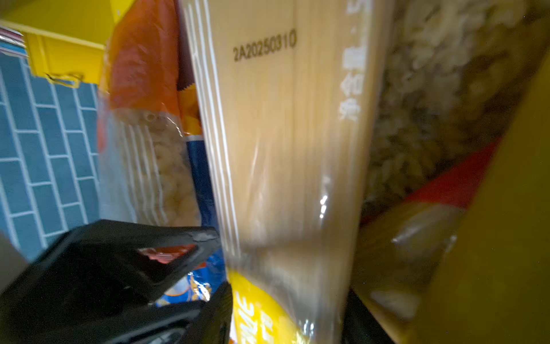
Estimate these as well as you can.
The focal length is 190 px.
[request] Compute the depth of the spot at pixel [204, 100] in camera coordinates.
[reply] 7.5 cm
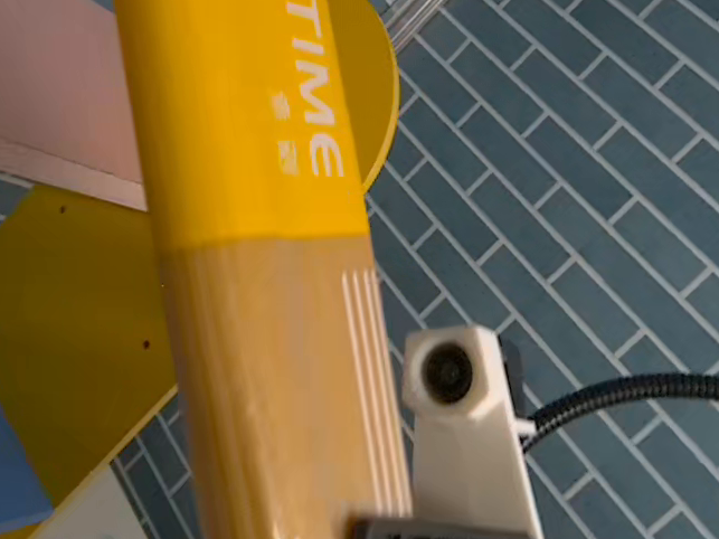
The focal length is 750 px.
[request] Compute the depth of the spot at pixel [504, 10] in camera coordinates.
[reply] 83.3 cm
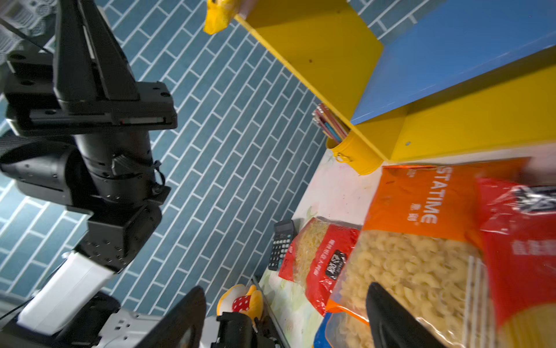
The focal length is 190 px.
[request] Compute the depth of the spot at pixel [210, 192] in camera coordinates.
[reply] 66.9 cm
